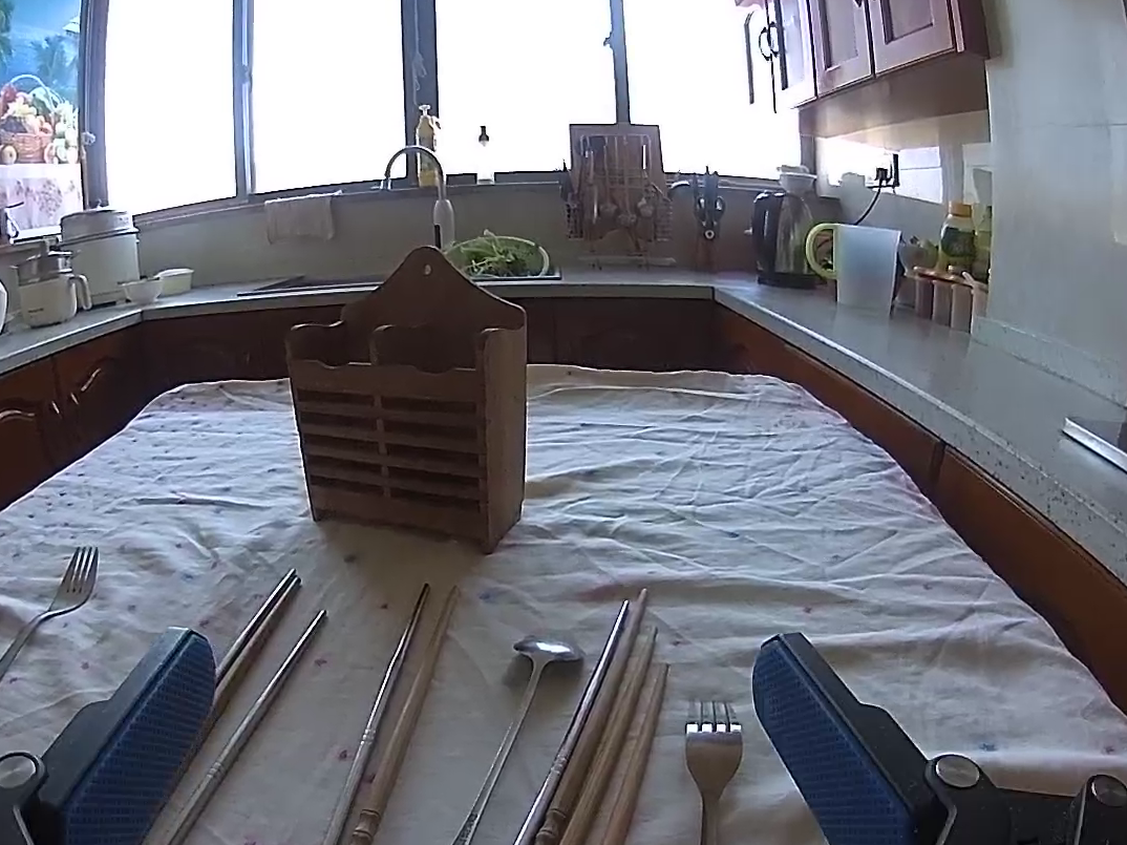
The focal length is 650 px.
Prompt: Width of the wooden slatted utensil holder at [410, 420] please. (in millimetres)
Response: 158 millimetres

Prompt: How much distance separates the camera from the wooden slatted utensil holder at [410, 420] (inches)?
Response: 15.5 inches

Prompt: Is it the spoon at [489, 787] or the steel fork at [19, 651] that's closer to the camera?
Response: the spoon

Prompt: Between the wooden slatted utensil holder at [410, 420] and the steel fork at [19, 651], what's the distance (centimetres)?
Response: 27.9 centimetres

